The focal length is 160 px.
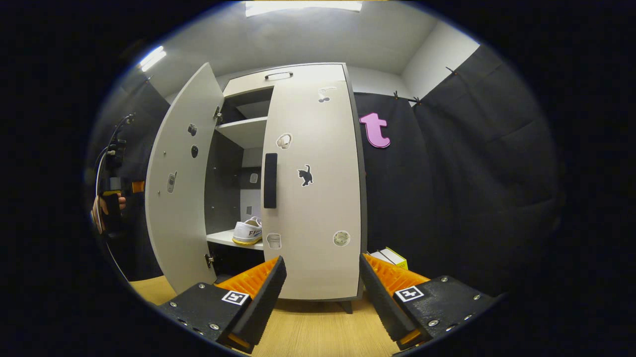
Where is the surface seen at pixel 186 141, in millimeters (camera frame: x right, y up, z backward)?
(-395, 141, -333)

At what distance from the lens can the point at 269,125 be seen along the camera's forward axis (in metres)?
0.445

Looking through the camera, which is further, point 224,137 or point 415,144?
point 415,144

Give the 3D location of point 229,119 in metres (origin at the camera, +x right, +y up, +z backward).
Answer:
(-0.390, 0.311, -0.561)

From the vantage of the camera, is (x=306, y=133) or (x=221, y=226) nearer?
(x=306, y=133)

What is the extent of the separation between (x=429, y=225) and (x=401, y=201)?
28.8cm

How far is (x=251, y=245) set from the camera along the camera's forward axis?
1.371ft

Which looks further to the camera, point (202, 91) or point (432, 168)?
point (432, 168)

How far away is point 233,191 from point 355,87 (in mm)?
1803

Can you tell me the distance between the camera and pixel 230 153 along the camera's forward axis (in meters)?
0.622

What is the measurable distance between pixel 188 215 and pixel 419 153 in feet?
4.120

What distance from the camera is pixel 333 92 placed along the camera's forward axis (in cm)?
46.6

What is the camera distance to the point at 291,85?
0.481 m

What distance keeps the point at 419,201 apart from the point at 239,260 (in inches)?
42.09

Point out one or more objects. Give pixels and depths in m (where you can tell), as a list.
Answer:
- white shoe [248,231]: 0.420 m
- wooden floor [318,332]

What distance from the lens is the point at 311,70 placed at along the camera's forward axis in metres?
0.500

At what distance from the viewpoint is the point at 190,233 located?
1.089 feet

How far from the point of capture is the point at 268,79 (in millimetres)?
496
